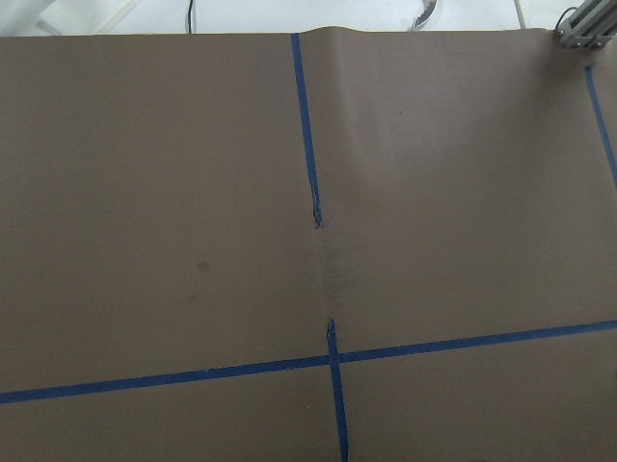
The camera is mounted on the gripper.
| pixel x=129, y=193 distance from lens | 49.3 cm |
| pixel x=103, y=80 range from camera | 52.0 cm |
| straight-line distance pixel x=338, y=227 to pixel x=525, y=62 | 35.1 cm |
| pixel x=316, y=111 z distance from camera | 54.5 cm |
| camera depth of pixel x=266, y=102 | 54.0 cm |
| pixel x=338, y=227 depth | 51.5 cm |
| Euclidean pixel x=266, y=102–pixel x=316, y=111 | 6.1 cm |
